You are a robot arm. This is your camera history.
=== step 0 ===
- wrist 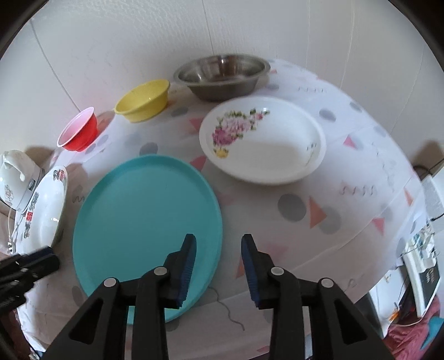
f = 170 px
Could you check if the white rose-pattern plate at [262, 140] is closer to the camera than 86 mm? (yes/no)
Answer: No
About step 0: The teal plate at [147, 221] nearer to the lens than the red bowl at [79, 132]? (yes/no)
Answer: Yes
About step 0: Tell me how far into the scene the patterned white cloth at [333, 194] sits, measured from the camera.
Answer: 154 mm
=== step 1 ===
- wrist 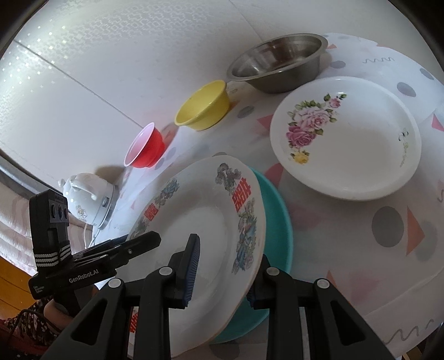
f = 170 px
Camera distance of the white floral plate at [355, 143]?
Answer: 111 mm
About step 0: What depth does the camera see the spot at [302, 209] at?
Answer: 152 mm
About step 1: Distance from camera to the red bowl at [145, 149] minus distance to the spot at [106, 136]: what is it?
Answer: -85 mm
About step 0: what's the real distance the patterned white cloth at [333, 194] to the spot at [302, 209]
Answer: 44 mm
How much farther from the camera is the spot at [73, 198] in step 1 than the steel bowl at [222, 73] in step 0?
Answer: 55 mm
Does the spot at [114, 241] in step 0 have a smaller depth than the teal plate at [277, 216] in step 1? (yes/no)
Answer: No
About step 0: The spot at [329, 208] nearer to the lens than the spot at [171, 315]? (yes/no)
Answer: No
